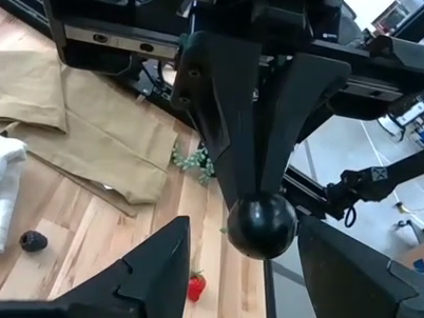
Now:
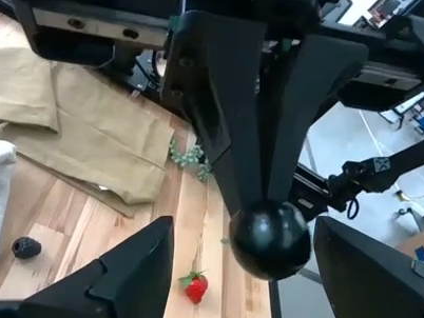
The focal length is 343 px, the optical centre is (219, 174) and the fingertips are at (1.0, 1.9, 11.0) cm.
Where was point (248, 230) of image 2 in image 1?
[243, 214]
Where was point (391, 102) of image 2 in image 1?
[379, 112]
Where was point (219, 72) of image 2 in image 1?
[222, 81]
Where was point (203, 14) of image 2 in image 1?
[209, 34]
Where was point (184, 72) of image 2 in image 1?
[192, 81]
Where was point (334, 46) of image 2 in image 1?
[320, 63]
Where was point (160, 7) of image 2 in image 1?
[173, 26]
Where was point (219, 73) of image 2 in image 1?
[222, 82]
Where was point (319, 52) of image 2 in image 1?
[307, 67]
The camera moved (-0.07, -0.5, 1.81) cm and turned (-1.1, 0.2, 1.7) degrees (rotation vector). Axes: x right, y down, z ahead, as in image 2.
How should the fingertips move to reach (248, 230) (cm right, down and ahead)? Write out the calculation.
In image 1: (243, 214)
Lens distortion: small
Corrected for the turn = (243, 214) rotated by (1.1, -0.2, -1.7) degrees = (243, 207)
Parallax in y = 207 - 230 = -23 px
Pixels from centre = 207 - 174 = 33 px
Depth = (focal length · move down - pixels from centre · move ahead) / parallax = (343 · (-0.5) - 33 · 1.81) / (-23) = (-171.5 - 59.73) / (-23) = -231.23 / (-23) = 10.1 cm
Right of the camera = (x - centre x) · depth / focal length = (248 - 219) · 10.1 / 343 = 0.9 cm
Down from the camera = (y - centre y) · depth / focal length = (230 - 174) · 10.1 / 343 = 1.6 cm
From the fingertips = (right, down, depth) - fingertips = (0.9, 1.6, 10.1) - (1.0, 1.9, 11.0) = (-0.1, -0.3, -0.9) cm
Would the fingertips close on that exact spot? yes
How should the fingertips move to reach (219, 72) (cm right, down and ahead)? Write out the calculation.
In image 1: (222, 81)
Lens distortion: small
Corrected for the turn = (222, 81) rotated by (1.1, -0.2, -1.7) degrees = (218, 74)
Parallax in y = 74 - 72 = 2 px, too small to triangulate
Depth ≈ 11.7 cm
Right of the camera = (x - centre x) · depth / focal length = (219 - 219) · 11.7 / 343 = 0.0 cm
Down from the camera = (y - centre y) · depth / focal length = (72 - 174) · 11.7 / 343 = -3.5 cm
From the fingertips = (right, down, depth) - fingertips = (0.0, -3.5, 11.7) - (1.0, 1.9, 11.0) = (-1.0, -5.4, 0.7) cm
Would the fingertips close on that exact spot? no
